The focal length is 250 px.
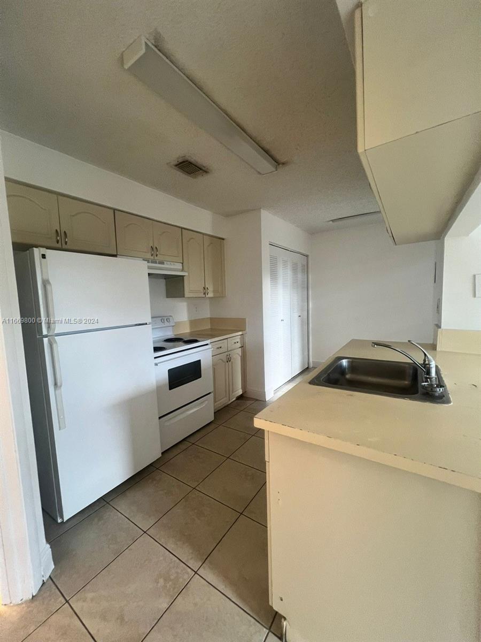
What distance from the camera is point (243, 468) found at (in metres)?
2.01

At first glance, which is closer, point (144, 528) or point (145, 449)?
point (144, 528)

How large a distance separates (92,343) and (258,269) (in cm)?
209

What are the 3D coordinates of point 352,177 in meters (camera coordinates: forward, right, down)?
(2.40, 1.08, -1.38)

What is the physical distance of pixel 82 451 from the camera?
1.57m

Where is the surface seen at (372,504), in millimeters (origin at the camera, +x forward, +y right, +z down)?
(768, 405, 563)

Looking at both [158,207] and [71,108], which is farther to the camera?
[158,207]

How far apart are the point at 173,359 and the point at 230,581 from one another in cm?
151

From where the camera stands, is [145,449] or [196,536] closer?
[196,536]

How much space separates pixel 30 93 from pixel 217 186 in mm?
1456

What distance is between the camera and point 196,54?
1147 mm

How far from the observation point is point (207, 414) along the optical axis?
2670 millimetres

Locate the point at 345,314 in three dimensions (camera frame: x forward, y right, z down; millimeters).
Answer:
(4289, 1806, -115)

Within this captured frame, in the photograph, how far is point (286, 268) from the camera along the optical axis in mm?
3768

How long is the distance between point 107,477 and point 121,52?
2387 millimetres

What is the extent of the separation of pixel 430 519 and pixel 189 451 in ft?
6.43

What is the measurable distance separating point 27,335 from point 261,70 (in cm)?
195

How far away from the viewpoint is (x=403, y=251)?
12.4ft

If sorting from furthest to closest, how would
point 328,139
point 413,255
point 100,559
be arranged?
point 413,255 → point 328,139 → point 100,559

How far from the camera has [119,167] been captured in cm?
206

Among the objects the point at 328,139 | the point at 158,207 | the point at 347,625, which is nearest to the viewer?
the point at 347,625

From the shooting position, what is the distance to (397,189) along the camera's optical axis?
3.13 feet

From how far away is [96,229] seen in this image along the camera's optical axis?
81.0 inches
